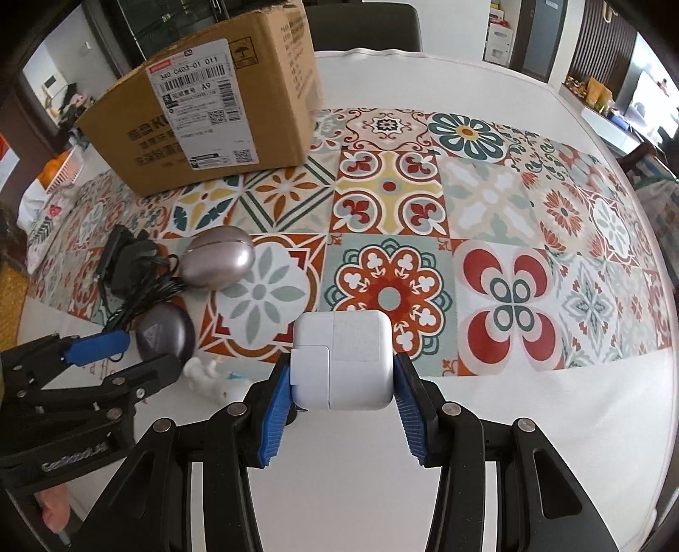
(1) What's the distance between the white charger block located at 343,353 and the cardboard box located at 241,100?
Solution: 0.189 metres
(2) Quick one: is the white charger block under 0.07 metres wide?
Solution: Yes
